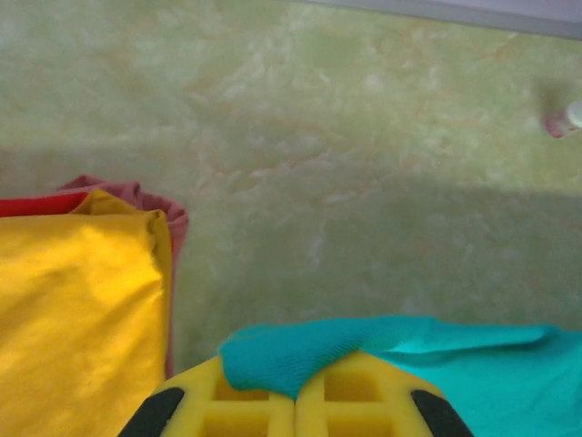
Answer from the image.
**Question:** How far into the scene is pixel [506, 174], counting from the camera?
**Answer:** I'd estimate 36.3 centimetres.

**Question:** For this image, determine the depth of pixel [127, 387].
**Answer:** It's about 20.5 centimetres away.

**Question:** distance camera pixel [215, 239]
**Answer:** It's roughly 29.5 centimetres from the lens.

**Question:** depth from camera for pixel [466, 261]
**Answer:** Close to 33.3 centimetres.

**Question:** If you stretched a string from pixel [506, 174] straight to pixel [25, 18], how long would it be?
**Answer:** It's about 47.0 centimetres.

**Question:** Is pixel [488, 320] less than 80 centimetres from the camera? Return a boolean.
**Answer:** True

